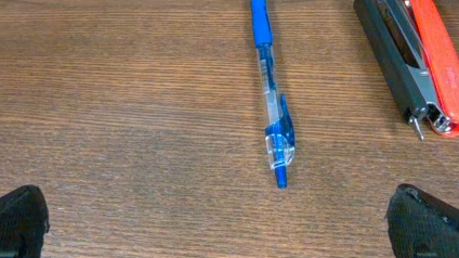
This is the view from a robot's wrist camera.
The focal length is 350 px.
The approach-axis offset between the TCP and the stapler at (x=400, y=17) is 0.13 m.
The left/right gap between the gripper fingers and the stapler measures 0.11 m right.
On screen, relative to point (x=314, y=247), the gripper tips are higher.
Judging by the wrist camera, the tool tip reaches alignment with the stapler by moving up.
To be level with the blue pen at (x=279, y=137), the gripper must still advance 0.09 m.
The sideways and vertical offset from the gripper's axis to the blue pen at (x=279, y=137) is 0.03 m right and 0.04 m down.
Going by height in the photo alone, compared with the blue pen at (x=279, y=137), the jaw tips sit lower.
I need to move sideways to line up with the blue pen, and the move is 0.03 m right.
